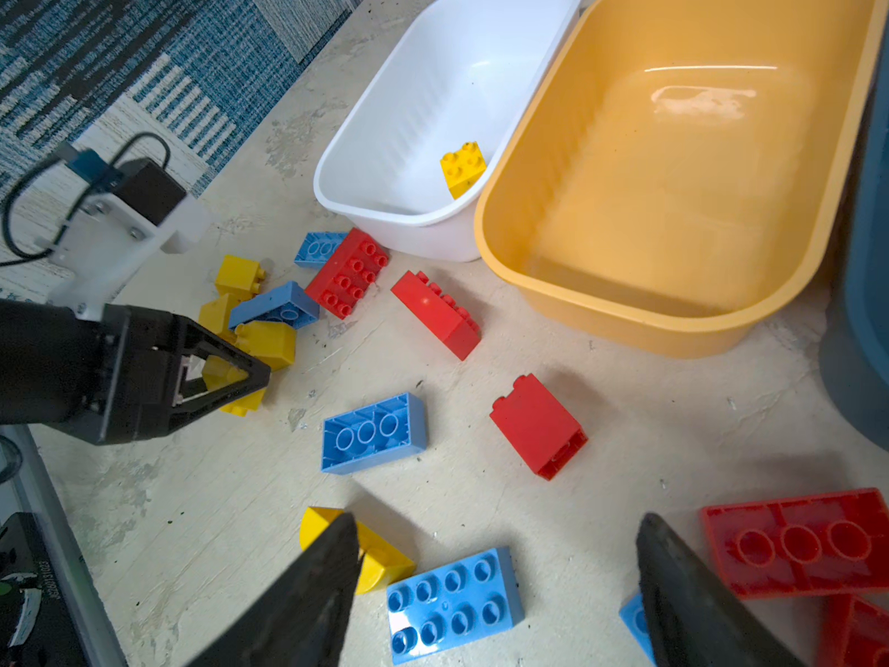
For the fingers to line up with the upturned red brick near (808, 540), the hand should shift 5.0 in right.
For the arm to point straight at the yellow arched brick near (374, 554), its up/down shift in the gripper's own frame is 4.0 in down.
In camera coordinates, the yellow arched brick near (374, 554) has a depth of 7.9 in.
The fingertips would draw even with the upturned red brick near (808, 540) after a forward move of 1.5 in.
The left-right offset of the yellow arched brick near (374, 554) with respect to the end effector is 2.6 in left.
